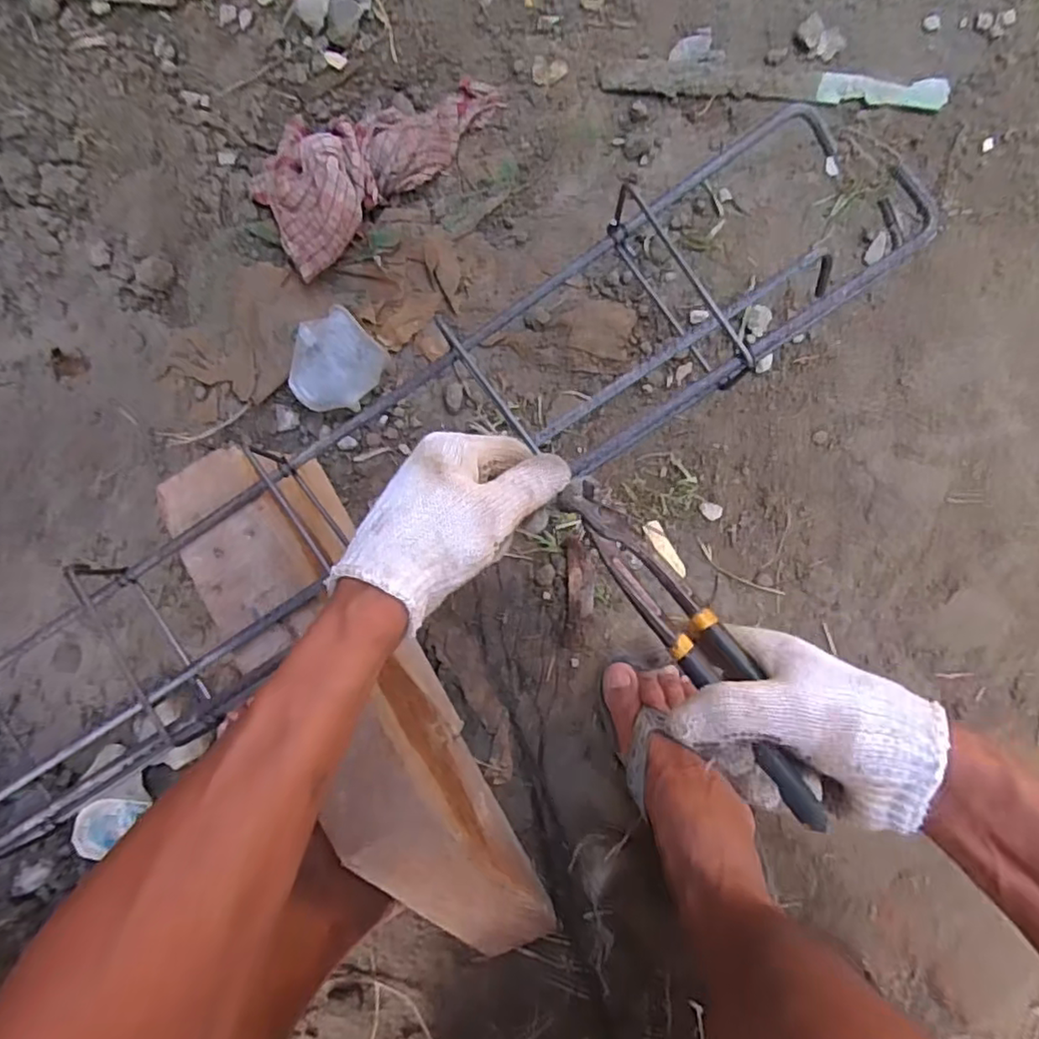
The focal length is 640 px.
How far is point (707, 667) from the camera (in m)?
0.34
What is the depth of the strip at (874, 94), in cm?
57.5
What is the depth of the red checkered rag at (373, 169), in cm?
60.6
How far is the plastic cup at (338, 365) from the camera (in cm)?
60.6
